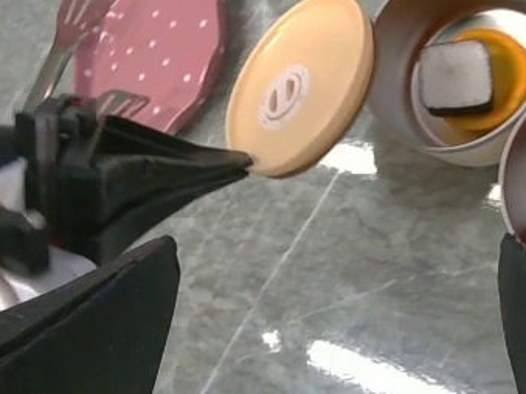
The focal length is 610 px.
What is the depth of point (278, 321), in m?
0.458
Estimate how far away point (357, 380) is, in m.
0.417
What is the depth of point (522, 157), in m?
0.337
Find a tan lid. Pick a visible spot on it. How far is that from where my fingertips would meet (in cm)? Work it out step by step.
Where the fingertips would meet: at (334, 252), depth ~ 14.9 cm
Tan lid: at (301, 86), depth ~ 35.3 cm
Ahead = object depth - fingertip depth = 35.3 - 14.9 = 20.4 cm
Right of the fingertips ~ -2.6 cm
Down from the fingertips ~ -7.1 cm
Distance = sqrt(ahead**2 + right**2 + down**2) = sqrt(20.4**2 + (-2.6)**2 + (-7.1)**2) = 21.8 cm
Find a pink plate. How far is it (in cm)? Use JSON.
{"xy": [149, 70], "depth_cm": 56.3}
